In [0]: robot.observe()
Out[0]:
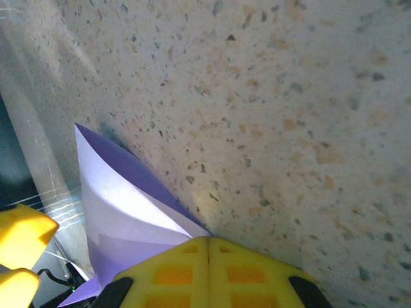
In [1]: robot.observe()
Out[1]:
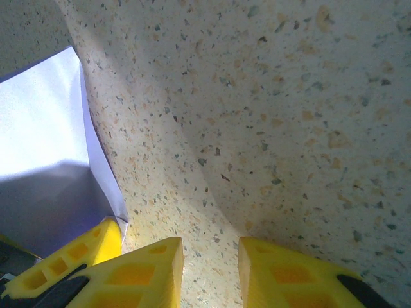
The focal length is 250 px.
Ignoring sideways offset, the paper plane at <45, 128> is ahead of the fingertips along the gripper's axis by 0.072 meters.
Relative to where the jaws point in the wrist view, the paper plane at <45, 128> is 0.021 meters up.
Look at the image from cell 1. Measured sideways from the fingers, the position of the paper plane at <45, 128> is 0.098 meters to the left.
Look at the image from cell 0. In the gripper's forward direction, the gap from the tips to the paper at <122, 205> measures 0.028 meters.
